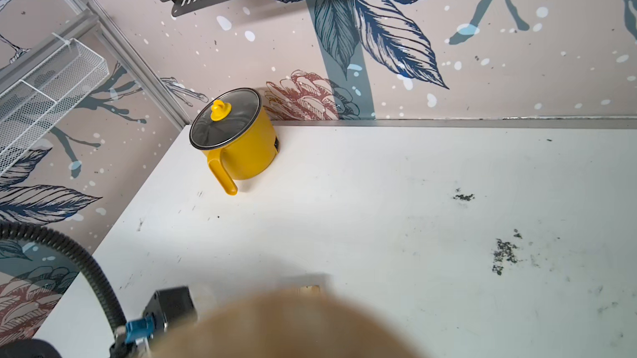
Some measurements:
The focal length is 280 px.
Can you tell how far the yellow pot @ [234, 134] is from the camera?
Around 55.1 cm.
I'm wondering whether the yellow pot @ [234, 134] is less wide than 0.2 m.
Yes
